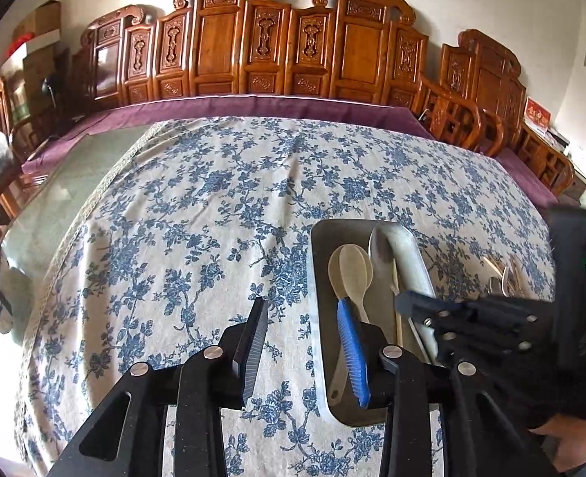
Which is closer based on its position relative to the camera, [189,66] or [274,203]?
[274,203]

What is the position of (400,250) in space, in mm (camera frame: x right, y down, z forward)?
(132, 15, 289)

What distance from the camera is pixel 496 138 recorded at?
0.646 m

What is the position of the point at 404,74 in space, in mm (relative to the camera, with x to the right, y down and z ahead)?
(552, -836, 984)

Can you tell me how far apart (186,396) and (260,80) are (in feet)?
4.218

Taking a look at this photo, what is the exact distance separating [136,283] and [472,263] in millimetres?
471

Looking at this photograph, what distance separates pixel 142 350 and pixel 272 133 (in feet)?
1.578

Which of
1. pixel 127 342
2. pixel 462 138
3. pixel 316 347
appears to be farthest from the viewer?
pixel 462 138

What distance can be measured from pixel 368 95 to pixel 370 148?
786mm

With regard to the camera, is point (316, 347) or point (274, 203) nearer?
point (316, 347)

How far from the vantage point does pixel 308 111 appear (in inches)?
35.97

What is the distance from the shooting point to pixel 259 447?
163mm

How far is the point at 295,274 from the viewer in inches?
11.38

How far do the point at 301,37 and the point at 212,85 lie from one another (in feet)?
1.623

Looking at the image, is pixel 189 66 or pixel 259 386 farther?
pixel 189 66

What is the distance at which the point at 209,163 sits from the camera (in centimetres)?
43.2

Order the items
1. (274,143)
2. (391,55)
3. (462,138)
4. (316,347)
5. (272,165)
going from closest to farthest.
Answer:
(316,347), (272,165), (274,143), (462,138), (391,55)

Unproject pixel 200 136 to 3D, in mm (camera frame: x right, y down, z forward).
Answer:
(-210, -230, 508)

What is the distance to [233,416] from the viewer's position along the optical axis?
18.1cm

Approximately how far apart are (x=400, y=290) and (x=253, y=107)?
93.3 cm

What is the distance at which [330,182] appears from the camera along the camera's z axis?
41.2 centimetres

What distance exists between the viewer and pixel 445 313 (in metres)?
0.143

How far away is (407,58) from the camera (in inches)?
36.71
